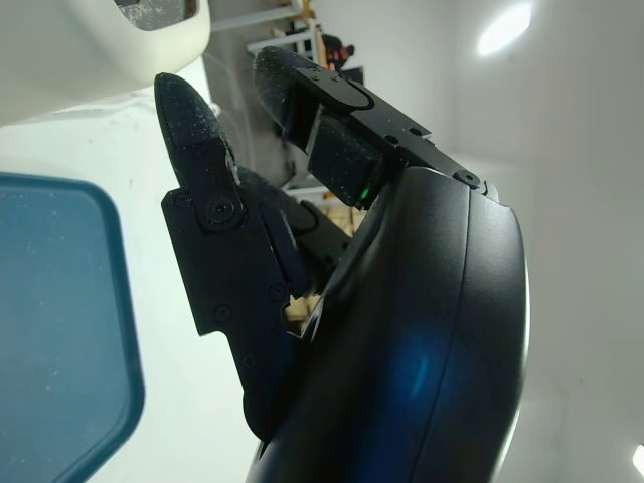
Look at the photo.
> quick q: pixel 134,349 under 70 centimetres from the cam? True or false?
True
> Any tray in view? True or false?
True
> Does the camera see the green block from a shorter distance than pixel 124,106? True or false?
Green block not found
